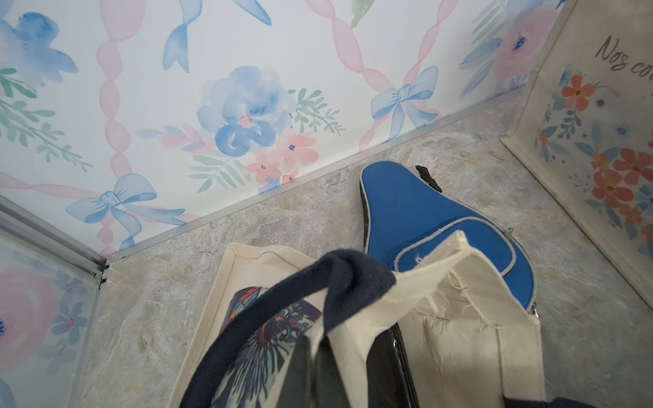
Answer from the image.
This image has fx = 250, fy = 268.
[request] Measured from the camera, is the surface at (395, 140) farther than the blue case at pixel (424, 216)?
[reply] Yes.
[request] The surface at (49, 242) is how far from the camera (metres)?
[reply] Approx. 0.392 metres.
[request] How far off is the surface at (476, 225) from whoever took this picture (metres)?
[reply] Approx. 0.340 metres.
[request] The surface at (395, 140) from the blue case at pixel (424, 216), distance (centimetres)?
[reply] Approx. 22.4 centimetres.
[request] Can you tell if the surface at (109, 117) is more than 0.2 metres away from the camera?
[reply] Yes.
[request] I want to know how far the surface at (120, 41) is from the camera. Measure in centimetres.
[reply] Approx. 29.0 centimetres.
